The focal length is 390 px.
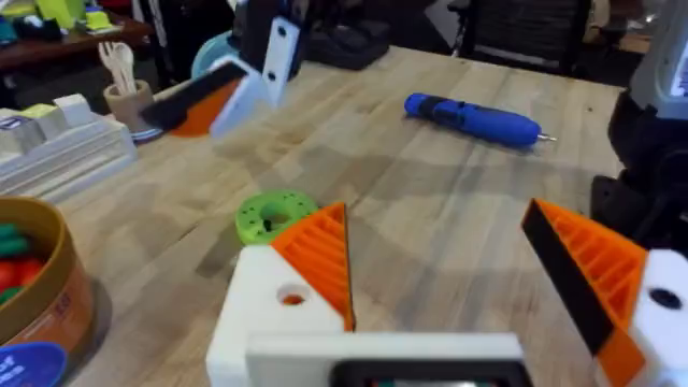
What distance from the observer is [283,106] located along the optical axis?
0.666 m

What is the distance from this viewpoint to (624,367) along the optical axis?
0.103 metres

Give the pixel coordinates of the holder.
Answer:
(131, 108)

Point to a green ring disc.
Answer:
[274, 215]

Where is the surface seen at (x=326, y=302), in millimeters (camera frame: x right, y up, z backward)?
(-4, -30, -111)

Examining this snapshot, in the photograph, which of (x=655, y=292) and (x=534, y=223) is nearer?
(x=655, y=292)

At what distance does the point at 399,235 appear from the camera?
0.419 metres

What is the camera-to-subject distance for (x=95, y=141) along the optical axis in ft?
1.587

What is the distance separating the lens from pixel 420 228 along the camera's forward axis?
429 millimetres

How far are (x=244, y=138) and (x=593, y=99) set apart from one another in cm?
63.7

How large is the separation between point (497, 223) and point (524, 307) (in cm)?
11.6

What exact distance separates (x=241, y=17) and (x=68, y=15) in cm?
139.1

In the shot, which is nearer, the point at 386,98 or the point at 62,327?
the point at 62,327

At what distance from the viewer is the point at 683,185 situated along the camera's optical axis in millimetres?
323

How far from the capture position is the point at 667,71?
0.296m

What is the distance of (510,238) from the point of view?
422 millimetres

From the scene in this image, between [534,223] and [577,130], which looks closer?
[534,223]

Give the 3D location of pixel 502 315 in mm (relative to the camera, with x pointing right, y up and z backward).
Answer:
(141, -103, -342)

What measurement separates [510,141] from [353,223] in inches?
11.16

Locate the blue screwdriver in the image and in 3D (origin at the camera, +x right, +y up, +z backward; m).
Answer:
(473, 118), at (0.195, 0.116, -0.577)
